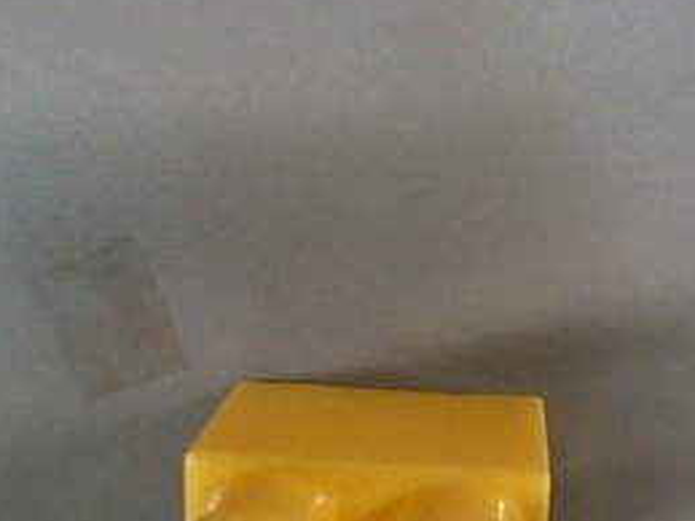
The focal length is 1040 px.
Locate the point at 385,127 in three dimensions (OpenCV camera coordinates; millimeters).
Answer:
(7, -26, 202)

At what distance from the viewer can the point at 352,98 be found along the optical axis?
20.2 centimetres

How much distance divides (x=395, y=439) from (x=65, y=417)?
74 millimetres

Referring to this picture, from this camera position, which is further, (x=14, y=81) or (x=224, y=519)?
(x=14, y=81)

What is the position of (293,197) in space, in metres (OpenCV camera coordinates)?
(-0.010, -0.013, 0.207)

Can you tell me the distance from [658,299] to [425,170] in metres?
0.052

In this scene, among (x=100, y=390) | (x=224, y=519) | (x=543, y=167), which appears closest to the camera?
(x=224, y=519)

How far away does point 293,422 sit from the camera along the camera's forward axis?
196 millimetres

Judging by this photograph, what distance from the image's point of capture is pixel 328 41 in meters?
0.200

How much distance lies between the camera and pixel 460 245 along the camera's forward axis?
0.205m

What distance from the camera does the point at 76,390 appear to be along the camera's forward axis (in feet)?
0.723

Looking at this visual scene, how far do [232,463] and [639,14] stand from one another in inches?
4.36

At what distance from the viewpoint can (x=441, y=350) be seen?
0.687 ft

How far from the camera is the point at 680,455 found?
0.680 feet

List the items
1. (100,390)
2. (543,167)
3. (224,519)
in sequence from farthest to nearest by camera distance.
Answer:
1. (100,390)
2. (543,167)
3. (224,519)

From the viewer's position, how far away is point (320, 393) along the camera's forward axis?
0.208 meters

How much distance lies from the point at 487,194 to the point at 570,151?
18 millimetres

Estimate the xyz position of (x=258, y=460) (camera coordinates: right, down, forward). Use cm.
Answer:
(-1.5, 3.4, 18.2)

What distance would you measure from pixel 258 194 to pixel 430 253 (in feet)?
0.118

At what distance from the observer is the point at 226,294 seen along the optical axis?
0.213m

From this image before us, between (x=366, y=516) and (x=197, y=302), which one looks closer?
(x=366, y=516)

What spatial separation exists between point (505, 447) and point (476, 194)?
0.049 meters
